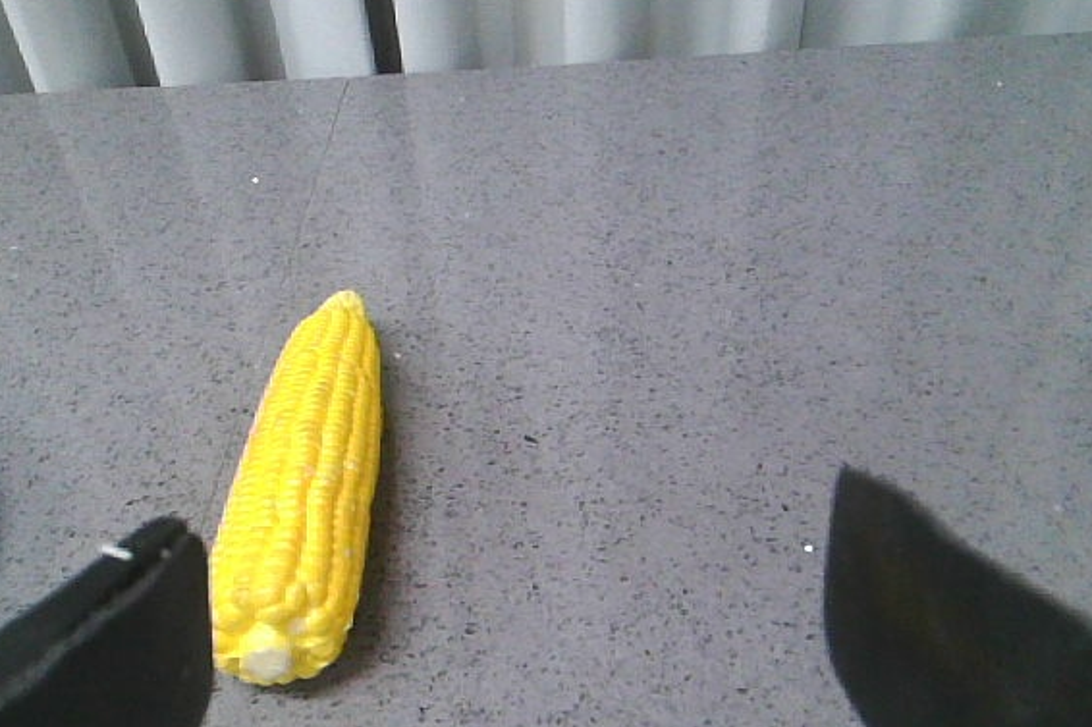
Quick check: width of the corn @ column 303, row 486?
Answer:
It measures about 46 millimetres.
